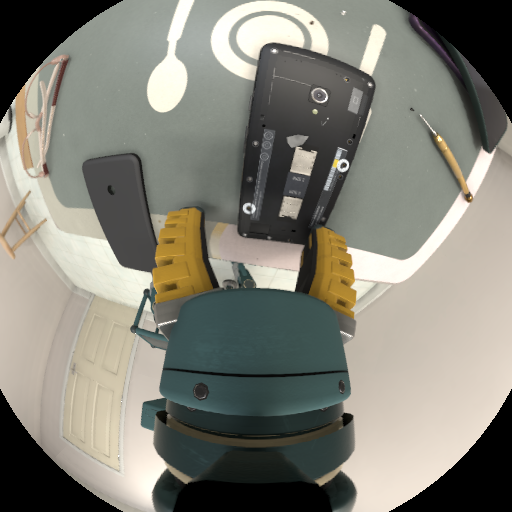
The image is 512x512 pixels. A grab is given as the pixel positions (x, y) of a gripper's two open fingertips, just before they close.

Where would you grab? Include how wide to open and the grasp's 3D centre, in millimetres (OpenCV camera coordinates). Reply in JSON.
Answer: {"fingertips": [[445, 175], [457, 154]], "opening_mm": 31, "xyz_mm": [186, -87, 70]}

